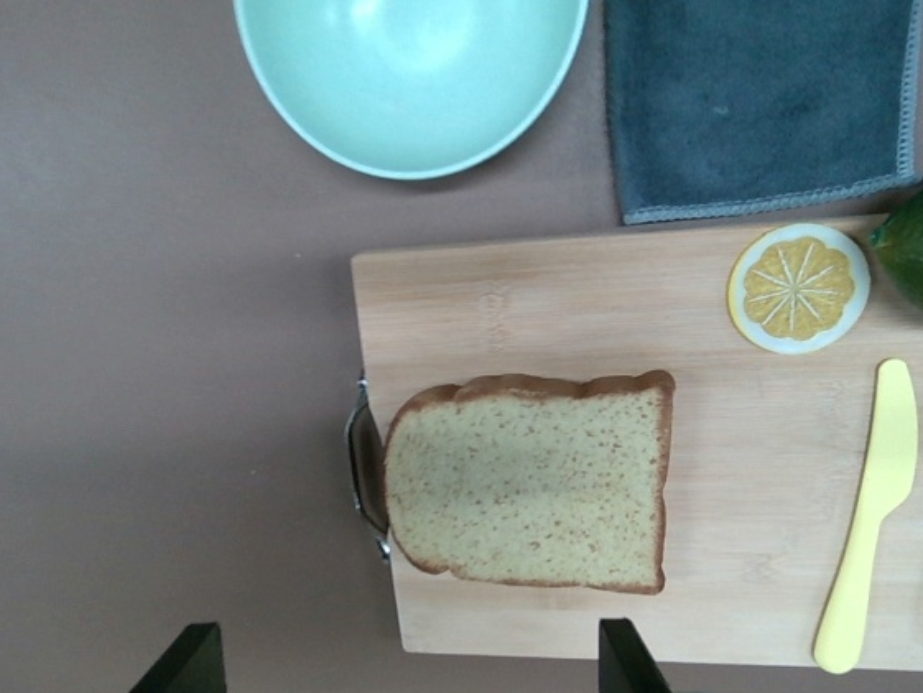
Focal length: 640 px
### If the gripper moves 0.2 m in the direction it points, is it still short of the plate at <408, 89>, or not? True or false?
False

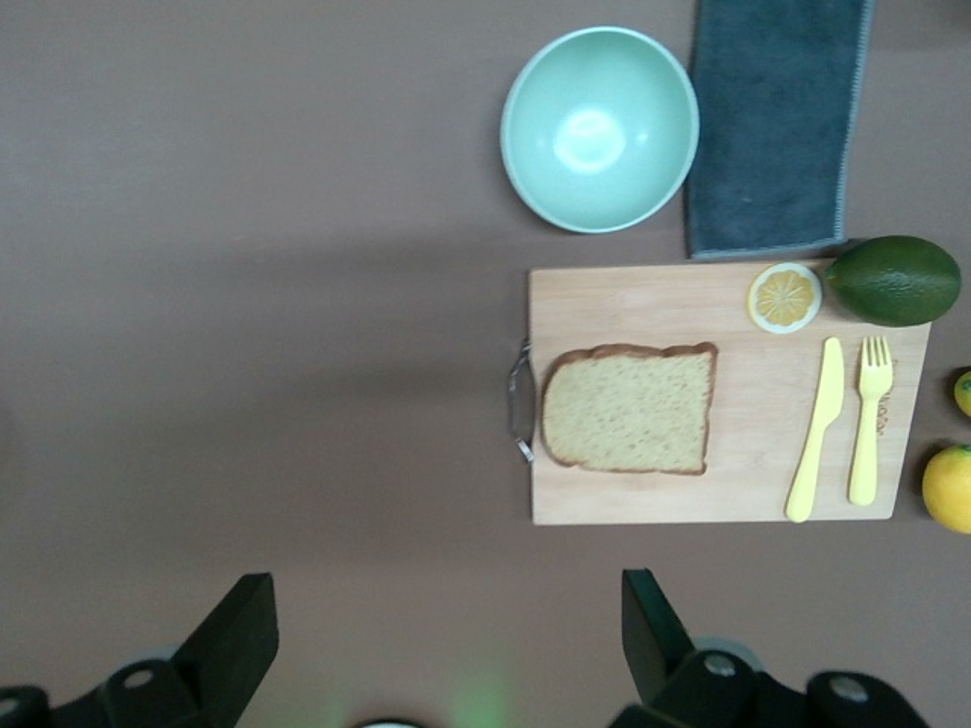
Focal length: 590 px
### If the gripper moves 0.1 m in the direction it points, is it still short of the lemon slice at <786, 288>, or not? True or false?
True

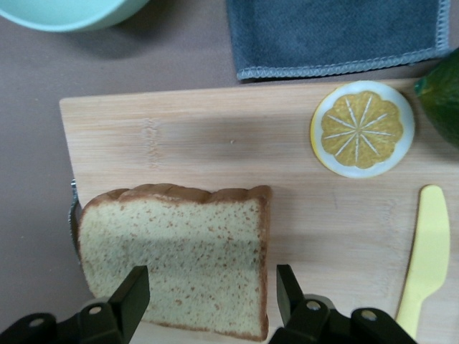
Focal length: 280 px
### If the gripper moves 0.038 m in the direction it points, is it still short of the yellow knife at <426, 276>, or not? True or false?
False

